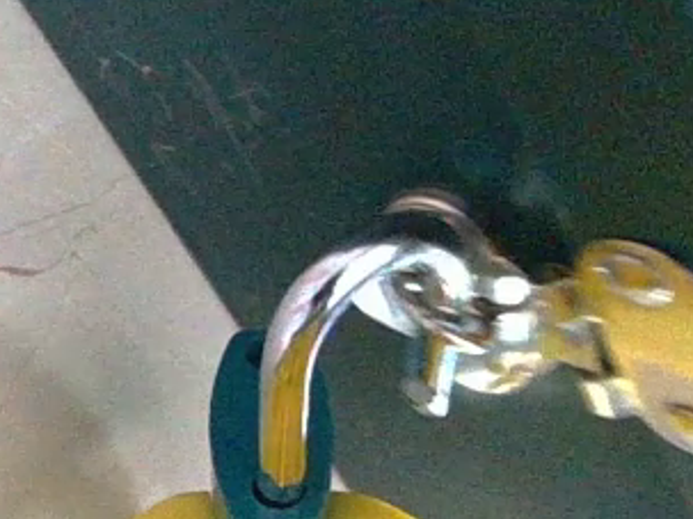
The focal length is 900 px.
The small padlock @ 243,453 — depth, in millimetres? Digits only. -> 82
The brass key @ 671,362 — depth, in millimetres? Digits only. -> 73
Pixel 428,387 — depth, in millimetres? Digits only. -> 88
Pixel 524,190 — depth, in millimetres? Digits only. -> 74
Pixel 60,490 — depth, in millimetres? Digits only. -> 104
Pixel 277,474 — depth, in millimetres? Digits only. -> 80
